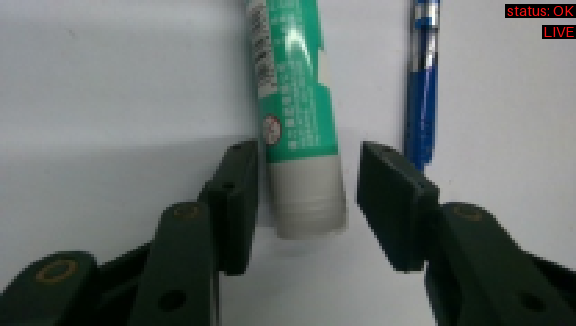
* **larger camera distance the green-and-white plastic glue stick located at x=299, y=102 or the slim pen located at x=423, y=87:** The slim pen
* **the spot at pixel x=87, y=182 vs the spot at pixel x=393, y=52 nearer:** The spot at pixel x=87, y=182
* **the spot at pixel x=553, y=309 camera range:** 47 millimeters
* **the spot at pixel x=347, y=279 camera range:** 125 millimeters
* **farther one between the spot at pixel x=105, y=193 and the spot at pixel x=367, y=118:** The spot at pixel x=367, y=118
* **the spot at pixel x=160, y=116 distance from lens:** 99 millimeters
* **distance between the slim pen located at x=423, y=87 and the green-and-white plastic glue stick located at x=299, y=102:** 74 millimeters
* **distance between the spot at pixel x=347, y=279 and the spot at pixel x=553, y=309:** 84 millimeters
